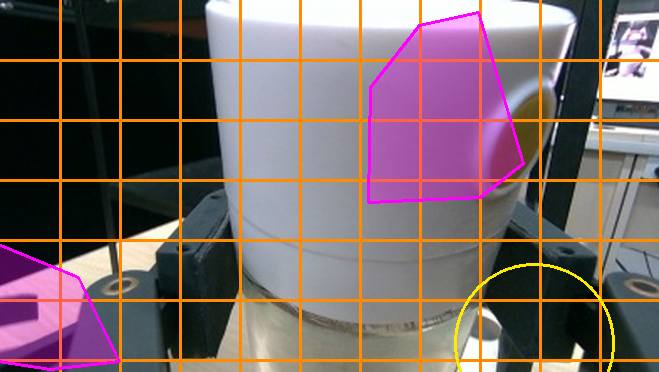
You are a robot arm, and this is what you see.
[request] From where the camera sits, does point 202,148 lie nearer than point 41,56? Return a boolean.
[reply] false
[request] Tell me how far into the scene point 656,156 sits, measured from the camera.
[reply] ~1101mm
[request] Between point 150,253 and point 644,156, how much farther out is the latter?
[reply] ~630mm
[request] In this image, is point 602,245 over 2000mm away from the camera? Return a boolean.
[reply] false
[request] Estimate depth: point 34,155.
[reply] ~994mm
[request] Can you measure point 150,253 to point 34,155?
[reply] ~802mm
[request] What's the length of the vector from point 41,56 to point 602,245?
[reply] ~1793mm
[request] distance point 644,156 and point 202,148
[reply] ~1521mm
